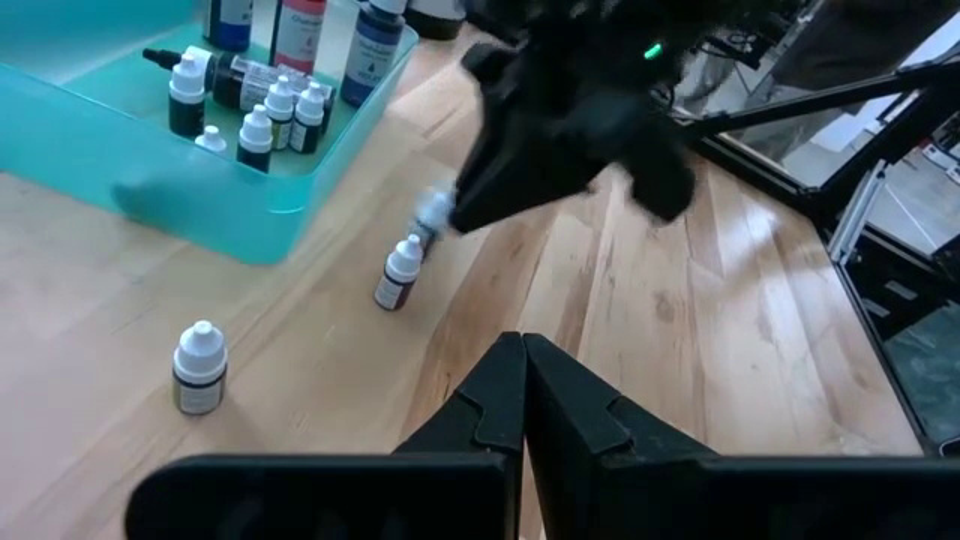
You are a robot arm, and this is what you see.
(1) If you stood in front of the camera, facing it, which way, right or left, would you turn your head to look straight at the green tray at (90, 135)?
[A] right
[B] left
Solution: [A] right
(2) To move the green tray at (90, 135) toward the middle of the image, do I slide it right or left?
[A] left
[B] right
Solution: [B] right
